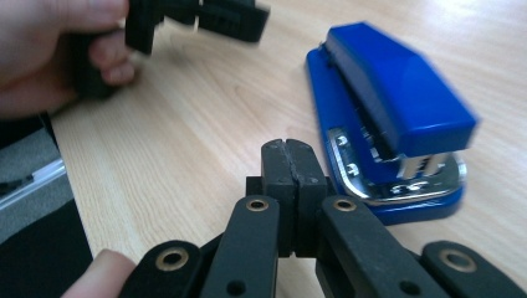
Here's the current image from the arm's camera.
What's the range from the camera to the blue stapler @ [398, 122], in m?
Approx. 0.092 metres.
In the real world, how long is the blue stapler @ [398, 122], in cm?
Approx. 9.8 centimetres.
